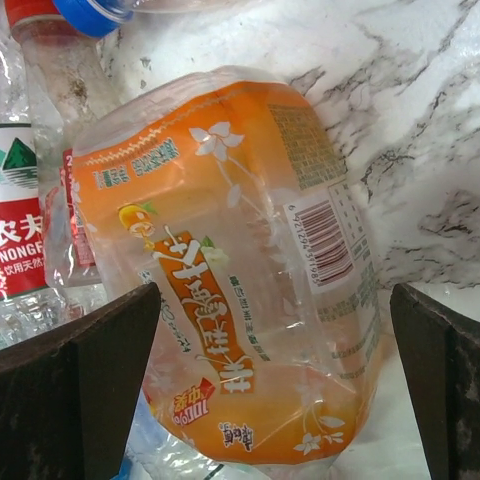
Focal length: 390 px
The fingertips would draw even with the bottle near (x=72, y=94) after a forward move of 102 millimeters.
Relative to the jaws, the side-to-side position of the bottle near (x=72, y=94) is 103 millimeters to the left.
